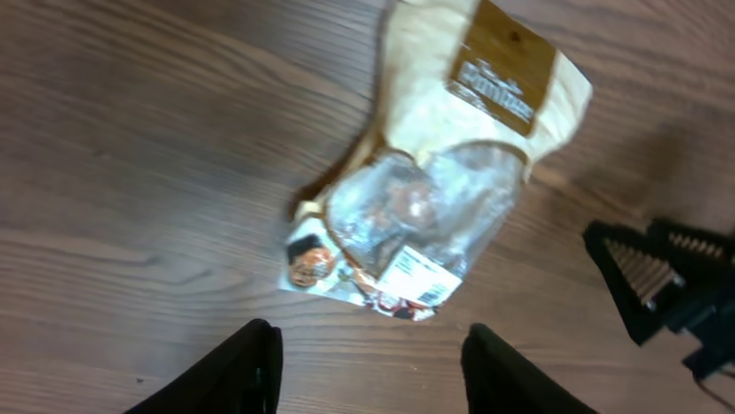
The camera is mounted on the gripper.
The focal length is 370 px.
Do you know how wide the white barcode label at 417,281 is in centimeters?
Approx. 4.8 cm
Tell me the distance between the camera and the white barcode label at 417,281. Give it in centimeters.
Approx. 26.8 cm
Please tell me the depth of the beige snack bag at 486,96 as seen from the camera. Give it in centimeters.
Approx. 22.0 cm
